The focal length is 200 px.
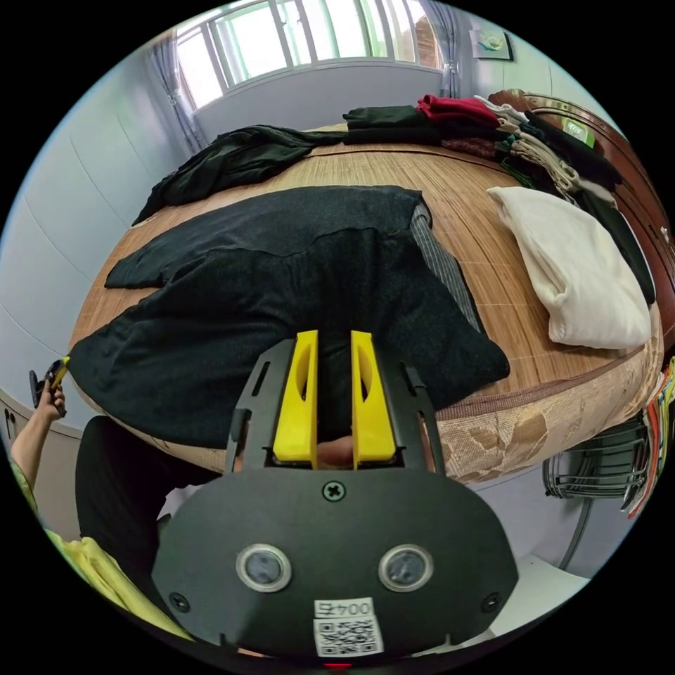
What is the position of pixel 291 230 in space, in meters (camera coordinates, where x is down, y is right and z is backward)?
(-0.161, -0.069, -0.249)

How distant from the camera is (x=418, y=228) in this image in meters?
0.205

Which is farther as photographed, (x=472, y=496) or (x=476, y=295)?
(x=476, y=295)

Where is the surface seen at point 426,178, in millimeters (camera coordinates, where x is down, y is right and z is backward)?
(-399, 211, -351)

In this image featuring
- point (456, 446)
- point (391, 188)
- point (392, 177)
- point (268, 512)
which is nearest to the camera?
point (268, 512)

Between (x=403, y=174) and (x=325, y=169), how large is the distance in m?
0.219

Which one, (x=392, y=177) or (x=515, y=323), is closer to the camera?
(x=515, y=323)

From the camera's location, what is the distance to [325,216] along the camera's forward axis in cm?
24.9

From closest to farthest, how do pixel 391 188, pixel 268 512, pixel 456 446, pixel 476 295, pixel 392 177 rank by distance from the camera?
pixel 268 512 → pixel 456 446 → pixel 476 295 → pixel 391 188 → pixel 392 177

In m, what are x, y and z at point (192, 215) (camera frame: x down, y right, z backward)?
(-0.412, -0.479, -0.447)

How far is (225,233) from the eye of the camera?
296mm

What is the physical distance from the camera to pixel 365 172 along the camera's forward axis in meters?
0.387

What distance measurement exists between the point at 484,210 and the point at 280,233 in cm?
40.1

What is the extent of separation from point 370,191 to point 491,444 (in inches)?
14.46

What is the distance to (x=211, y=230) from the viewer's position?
0.340 meters

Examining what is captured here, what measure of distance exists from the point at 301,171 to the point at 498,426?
2.312 ft

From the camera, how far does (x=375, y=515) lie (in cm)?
3.9

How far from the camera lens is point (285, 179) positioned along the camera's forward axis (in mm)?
428

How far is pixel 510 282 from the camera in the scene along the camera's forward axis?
0.672ft

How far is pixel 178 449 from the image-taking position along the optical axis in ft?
0.630

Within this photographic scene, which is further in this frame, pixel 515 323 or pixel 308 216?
pixel 308 216

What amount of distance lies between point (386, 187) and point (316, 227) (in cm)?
16.0

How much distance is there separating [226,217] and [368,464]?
0.516 metres
